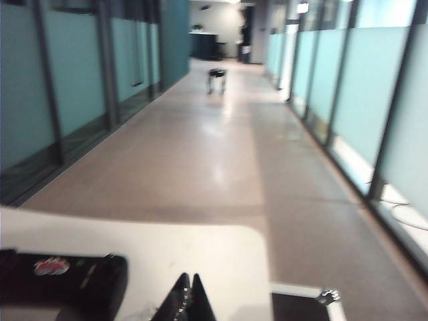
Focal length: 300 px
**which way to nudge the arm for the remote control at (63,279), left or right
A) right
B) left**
B

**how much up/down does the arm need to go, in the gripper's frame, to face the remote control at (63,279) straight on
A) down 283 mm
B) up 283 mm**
A

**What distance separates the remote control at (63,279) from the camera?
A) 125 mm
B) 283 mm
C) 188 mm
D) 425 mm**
D

